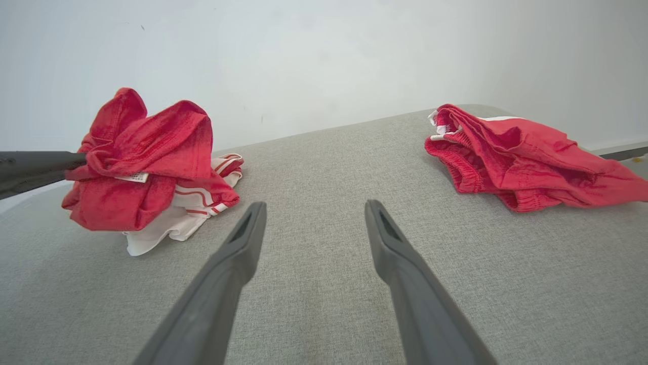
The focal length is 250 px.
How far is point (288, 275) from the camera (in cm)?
21.0
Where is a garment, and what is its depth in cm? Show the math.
Position in the image: (147, 152)
Edges: (123, 233), (198, 105)
Apparent span = √((198 − 123)² + (233 − 105)²) = 148 px
Actual span ≈ 14.1 cm
Depth = focal length × actual span ÷ apparent span = 250 × 14.1 ÷ 148 = 23.8 cm
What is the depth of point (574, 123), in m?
0.644
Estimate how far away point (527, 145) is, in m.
0.193
